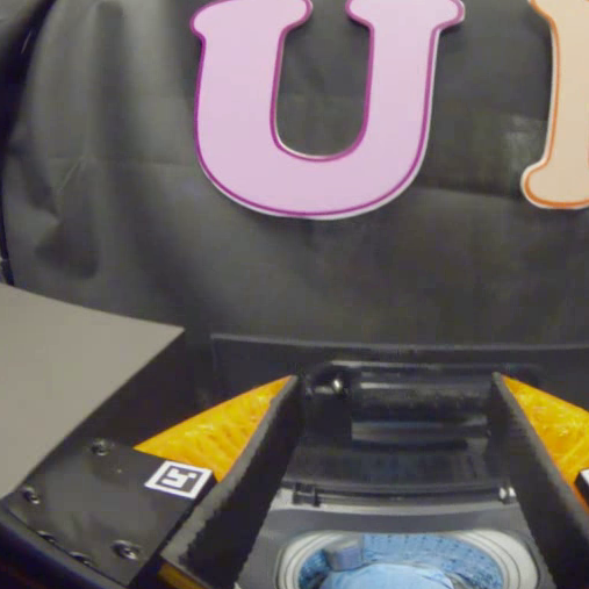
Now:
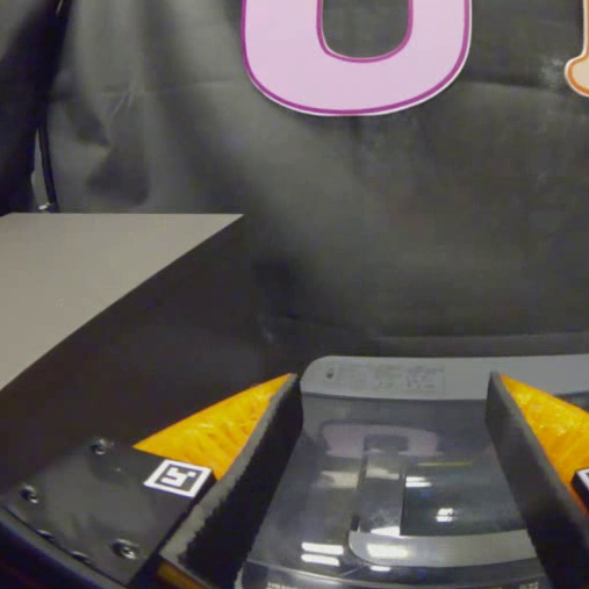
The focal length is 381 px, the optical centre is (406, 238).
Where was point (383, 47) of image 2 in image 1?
[336, 145]
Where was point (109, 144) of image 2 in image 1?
[59, 215]
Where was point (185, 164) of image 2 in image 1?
[133, 245]
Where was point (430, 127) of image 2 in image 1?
[381, 232]
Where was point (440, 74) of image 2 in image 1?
[392, 181]
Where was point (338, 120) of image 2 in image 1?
[287, 220]
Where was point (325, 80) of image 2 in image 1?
[276, 177]
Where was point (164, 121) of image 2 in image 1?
[114, 198]
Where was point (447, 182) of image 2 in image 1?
[393, 289]
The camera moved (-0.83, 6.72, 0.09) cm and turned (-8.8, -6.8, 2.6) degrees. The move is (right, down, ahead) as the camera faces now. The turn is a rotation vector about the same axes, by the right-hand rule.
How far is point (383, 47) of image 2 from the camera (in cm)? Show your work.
Same point in image 1: (336, 145)
Lens distortion: too large to triangulate
Estimated depth ≈ 34.9 cm
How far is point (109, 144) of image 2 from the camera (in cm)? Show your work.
Same point in image 1: (59, 215)
Lens distortion: too large to triangulate
Estimated depth ≈ 36.2 cm
